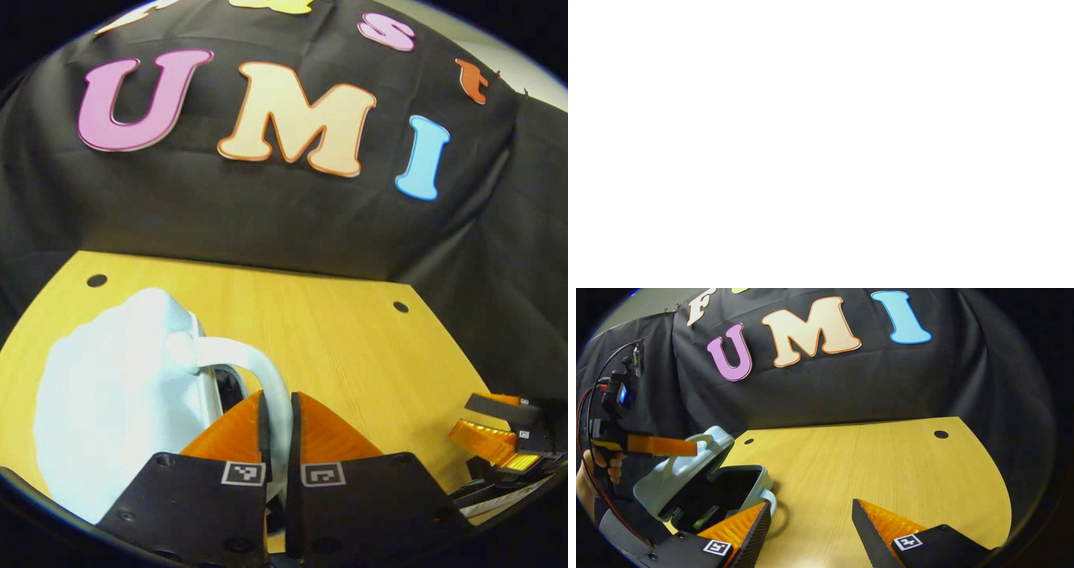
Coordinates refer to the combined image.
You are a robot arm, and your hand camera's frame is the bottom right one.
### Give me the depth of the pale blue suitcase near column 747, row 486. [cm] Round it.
Maybe 46 cm.

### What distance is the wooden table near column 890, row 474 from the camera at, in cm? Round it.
The camera is 42 cm from the wooden table near column 890, row 474.

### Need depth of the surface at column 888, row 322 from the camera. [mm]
The surface at column 888, row 322 sits about 499 mm away.

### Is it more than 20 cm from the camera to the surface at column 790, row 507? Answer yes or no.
Yes.

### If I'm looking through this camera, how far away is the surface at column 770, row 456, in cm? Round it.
62 cm or so.

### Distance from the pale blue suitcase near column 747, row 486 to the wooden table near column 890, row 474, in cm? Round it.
It's about 44 cm.

